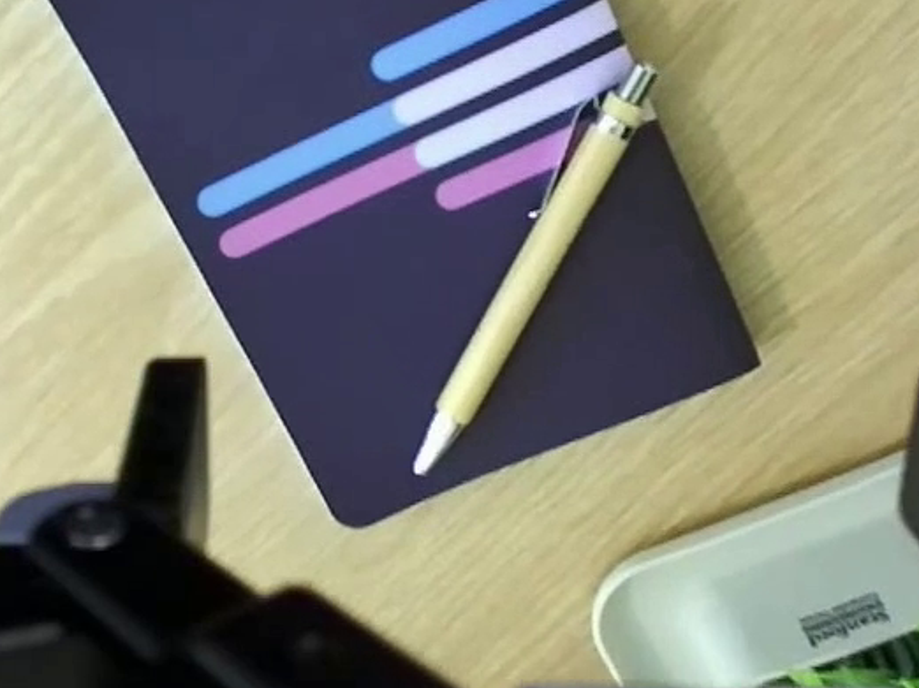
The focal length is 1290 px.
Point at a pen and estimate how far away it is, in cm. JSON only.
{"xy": [627, 113], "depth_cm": 34.4}
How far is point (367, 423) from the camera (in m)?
0.391
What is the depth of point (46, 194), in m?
0.384
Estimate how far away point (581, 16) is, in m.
0.345
